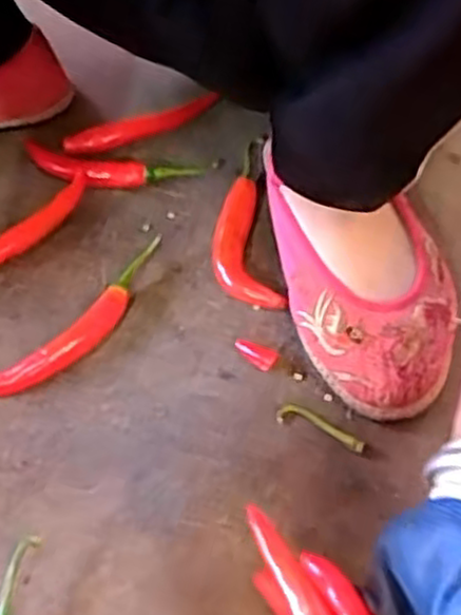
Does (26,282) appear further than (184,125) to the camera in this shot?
No

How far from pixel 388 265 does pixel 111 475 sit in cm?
18.8

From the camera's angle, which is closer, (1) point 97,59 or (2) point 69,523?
(2) point 69,523

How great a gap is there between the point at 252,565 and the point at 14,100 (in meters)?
0.361

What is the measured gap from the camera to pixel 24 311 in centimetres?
45.3

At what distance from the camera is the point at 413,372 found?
1.319 ft

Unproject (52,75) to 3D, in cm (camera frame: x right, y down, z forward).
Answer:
(-13.0, -17.0, 54.8)

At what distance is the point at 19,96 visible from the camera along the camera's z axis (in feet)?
1.774

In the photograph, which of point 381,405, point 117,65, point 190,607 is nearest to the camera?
point 190,607

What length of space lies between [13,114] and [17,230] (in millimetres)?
114

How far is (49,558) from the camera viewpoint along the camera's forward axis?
370 millimetres

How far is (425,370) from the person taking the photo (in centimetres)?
40.4

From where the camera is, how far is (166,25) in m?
0.460

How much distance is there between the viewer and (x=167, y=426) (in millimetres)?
414

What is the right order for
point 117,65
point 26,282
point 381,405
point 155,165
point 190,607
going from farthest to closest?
point 117,65
point 155,165
point 26,282
point 381,405
point 190,607

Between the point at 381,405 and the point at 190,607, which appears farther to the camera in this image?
the point at 381,405

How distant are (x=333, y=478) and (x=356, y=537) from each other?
0.106 ft

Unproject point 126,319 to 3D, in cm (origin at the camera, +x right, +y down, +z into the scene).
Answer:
(-6.2, 0.7, 45.1)

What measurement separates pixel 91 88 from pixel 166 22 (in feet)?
0.425

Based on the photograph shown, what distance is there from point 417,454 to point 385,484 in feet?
0.082

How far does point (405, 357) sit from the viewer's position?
40.5cm

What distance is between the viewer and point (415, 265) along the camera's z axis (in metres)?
0.434

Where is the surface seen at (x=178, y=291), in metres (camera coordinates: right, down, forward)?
(-0.032, -0.010, 0.468)
